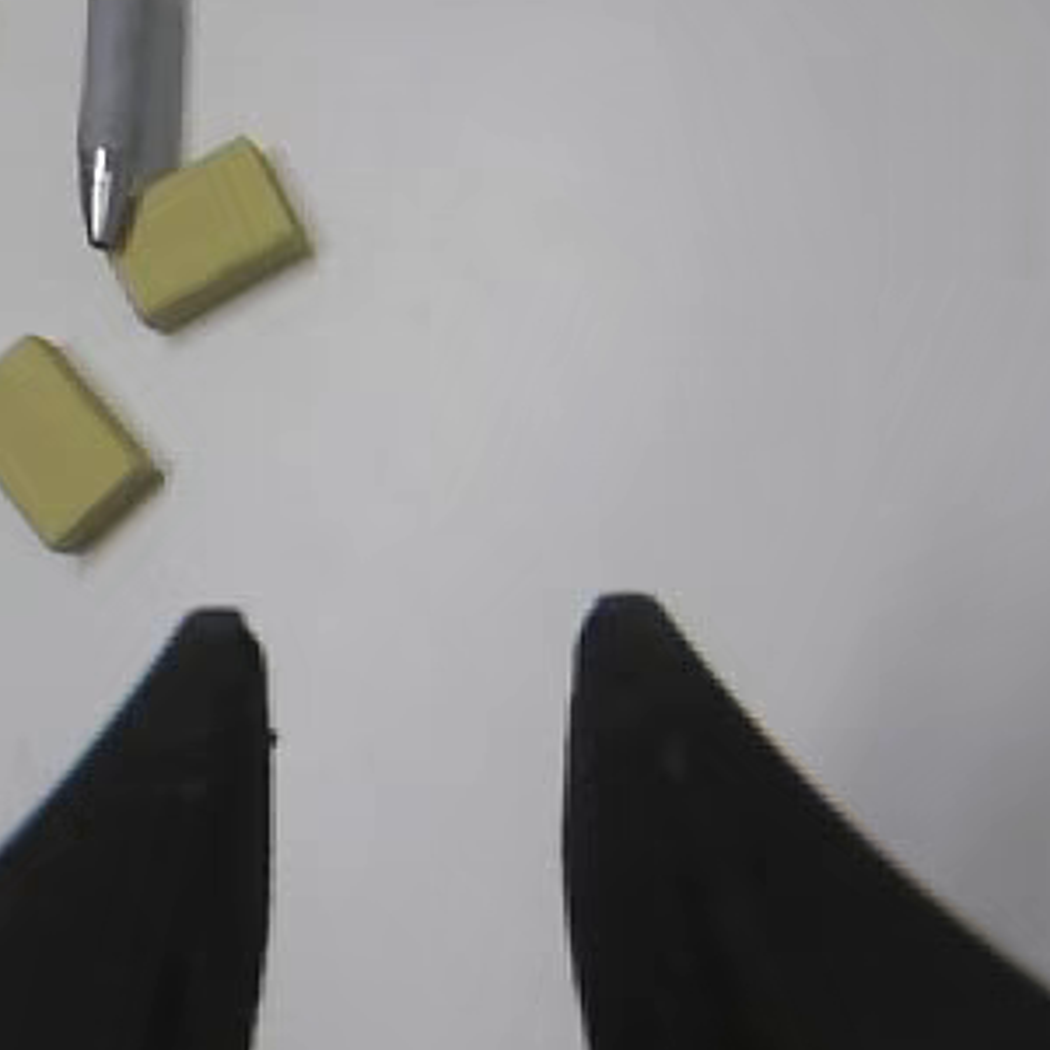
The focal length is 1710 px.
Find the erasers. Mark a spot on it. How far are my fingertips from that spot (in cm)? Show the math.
Where the fingertips would meet: at (421, 743), depth ≈ 12.1 cm
Erasers: at (50, 439), depth ≈ 27.9 cm
Forward = object depth - fingertip depth = 27.9 - 12.1 = 15.8 cm
Right of the fingertips ≈ -6.2 cm
Down from the fingertips ≈ -1.6 cm
Straight-line distance = √(forward² + right² + down²) = √(15.8² + (-6.2)² + (-1.6)²) = 17.0 cm
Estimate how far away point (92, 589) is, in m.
0.284
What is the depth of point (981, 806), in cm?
25.1
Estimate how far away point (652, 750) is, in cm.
9.6
